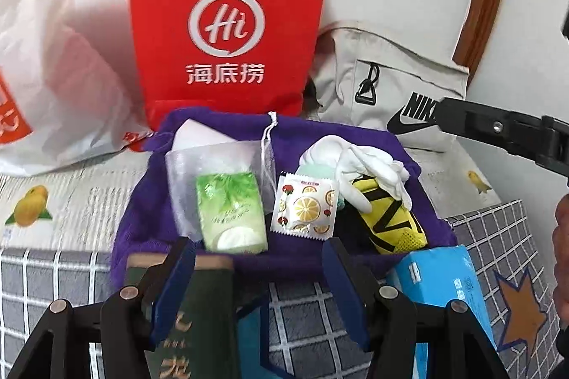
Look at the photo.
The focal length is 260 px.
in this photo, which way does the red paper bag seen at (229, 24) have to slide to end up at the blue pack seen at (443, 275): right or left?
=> Right
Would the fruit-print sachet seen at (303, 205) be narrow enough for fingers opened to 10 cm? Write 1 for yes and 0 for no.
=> 1
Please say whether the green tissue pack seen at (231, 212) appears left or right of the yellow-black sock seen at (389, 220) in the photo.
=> Left
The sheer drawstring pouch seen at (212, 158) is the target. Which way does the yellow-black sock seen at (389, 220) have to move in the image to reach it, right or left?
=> Left
